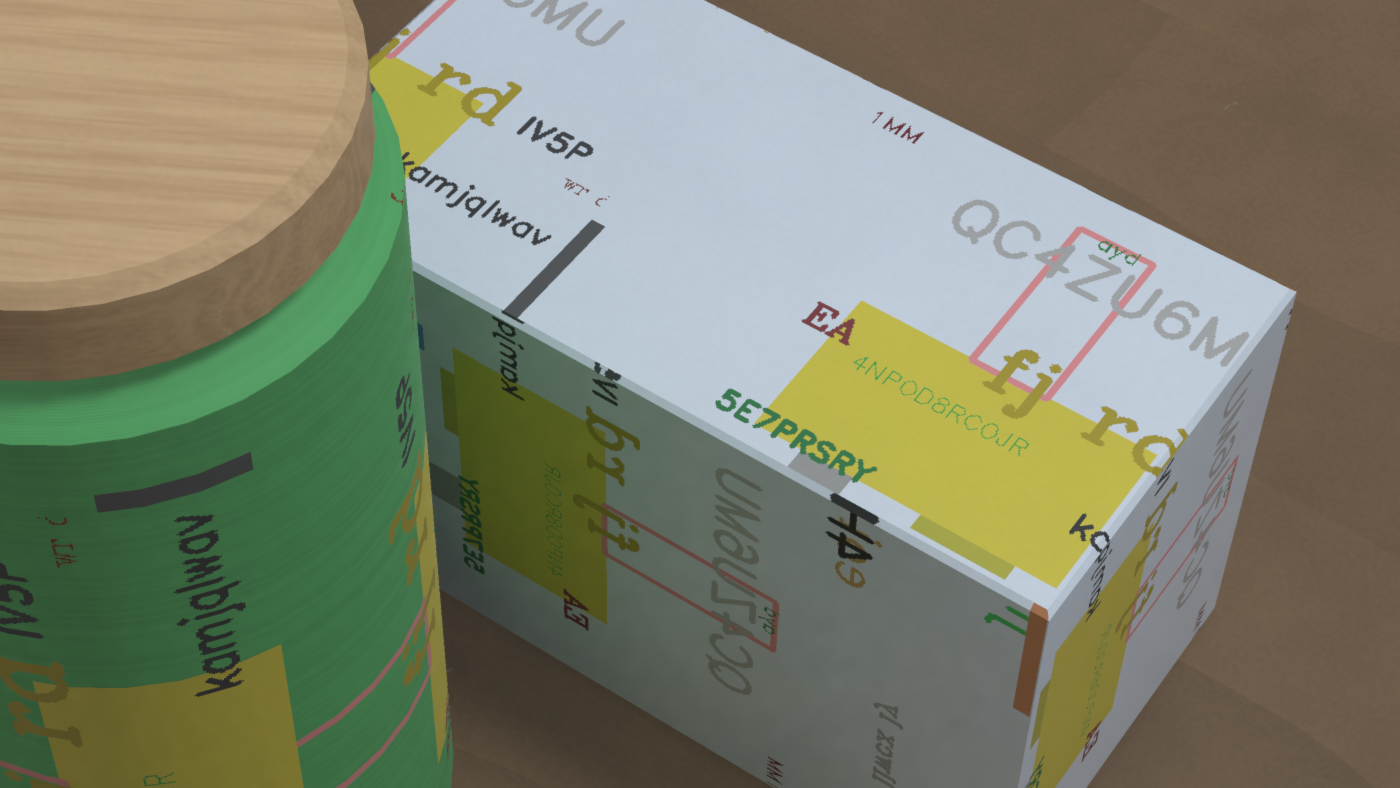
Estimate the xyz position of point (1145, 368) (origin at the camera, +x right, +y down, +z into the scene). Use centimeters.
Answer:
(5.7, -0.3, 38.9)

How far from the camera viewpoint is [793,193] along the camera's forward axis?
407 mm

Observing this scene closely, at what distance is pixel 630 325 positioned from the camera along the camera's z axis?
39.2cm

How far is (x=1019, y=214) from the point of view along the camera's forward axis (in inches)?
15.95

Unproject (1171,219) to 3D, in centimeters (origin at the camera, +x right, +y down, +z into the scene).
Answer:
(7.8, -2.9, 50.5)

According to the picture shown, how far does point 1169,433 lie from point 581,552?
0.284 feet

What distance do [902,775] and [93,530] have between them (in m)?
0.13

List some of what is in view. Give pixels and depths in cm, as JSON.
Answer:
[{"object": "box", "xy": [810, 397], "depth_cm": 38.5}]

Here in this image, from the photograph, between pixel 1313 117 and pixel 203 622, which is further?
pixel 1313 117

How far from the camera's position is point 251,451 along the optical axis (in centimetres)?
32.4

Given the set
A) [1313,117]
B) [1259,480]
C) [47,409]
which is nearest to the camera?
[47,409]

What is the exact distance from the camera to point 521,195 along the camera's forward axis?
406 mm

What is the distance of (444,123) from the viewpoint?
0.41m

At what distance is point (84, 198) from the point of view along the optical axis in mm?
307

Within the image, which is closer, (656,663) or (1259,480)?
(656,663)

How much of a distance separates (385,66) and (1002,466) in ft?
0.35

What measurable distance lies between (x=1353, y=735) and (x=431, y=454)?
0.14 m

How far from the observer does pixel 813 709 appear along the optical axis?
0.41 metres
